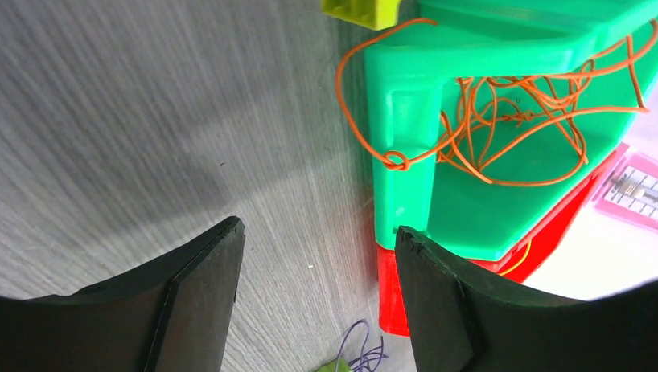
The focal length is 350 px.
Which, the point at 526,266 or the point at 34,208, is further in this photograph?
the point at 526,266

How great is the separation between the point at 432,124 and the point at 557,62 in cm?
4.7

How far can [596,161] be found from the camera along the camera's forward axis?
0.227 m

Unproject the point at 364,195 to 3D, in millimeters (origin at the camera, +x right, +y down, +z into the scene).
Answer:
(23, 6, 221)

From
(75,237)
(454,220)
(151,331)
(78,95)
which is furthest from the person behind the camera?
(454,220)

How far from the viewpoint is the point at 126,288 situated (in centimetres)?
7.2

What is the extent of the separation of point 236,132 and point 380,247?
11.4cm

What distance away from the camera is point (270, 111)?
144mm

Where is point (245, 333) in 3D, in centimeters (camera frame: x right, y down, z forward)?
(-5.2, 9.2, 21.6)

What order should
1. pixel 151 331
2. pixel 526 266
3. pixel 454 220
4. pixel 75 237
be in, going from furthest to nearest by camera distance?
pixel 526 266 > pixel 454 220 > pixel 75 237 > pixel 151 331

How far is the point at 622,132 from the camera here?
235 mm

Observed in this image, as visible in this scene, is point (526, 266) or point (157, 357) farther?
point (526, 266)

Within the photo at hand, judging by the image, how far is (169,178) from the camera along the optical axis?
13.1 centimetres

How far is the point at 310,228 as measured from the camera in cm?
20.3

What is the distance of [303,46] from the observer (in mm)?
138

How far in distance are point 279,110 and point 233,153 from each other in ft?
0.087

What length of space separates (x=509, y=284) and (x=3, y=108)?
137mm

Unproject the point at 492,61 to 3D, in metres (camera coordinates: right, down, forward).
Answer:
(0.054, -0.041, 0.115)

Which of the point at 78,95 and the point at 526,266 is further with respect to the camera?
the point at 526,266

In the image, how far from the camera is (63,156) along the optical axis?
0.106m

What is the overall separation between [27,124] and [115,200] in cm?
3.6

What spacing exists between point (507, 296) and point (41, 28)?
0.128 metres

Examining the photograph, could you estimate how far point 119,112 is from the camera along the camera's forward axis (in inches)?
4.30
